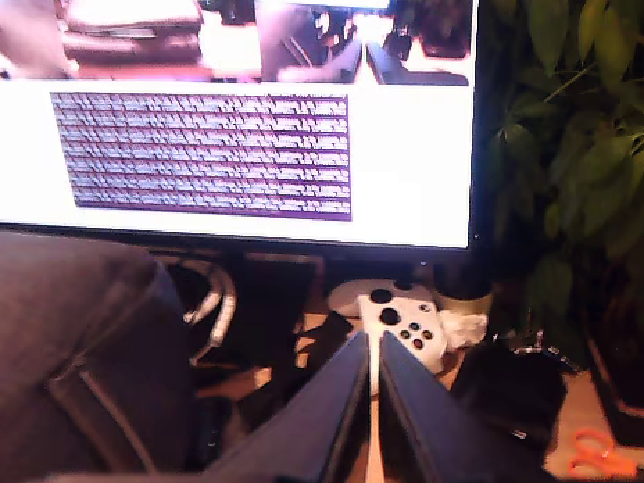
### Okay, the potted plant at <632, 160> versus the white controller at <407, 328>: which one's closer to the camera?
The potted plant

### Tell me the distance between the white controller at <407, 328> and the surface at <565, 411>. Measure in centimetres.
15.1 cm

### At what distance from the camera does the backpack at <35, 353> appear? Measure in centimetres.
37.7 cm

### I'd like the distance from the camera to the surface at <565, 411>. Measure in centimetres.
52.7 cm

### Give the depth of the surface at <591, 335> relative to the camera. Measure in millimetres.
545 mm

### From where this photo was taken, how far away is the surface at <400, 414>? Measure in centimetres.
9.8 cm

